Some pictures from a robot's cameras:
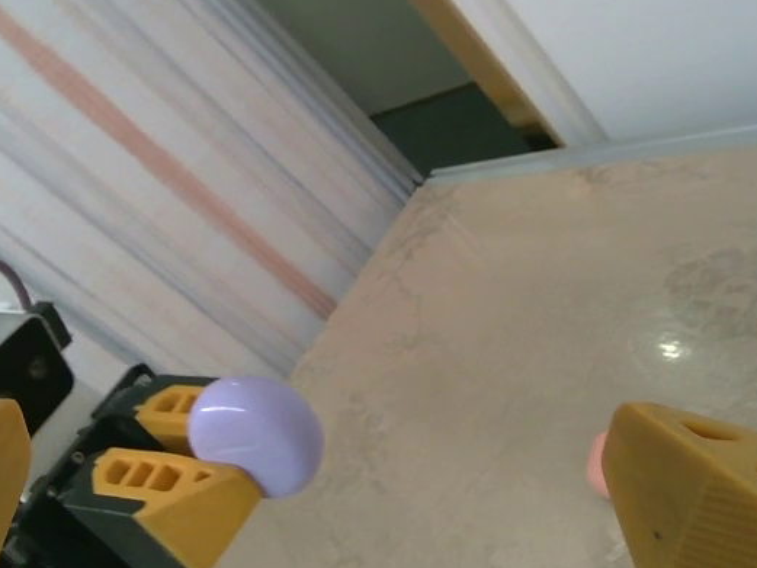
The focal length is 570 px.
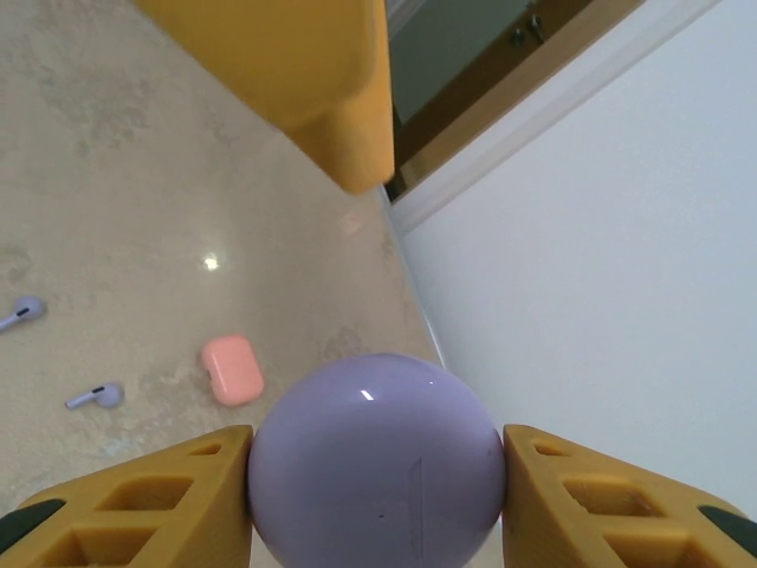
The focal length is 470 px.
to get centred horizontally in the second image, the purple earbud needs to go right.
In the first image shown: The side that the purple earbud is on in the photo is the left.
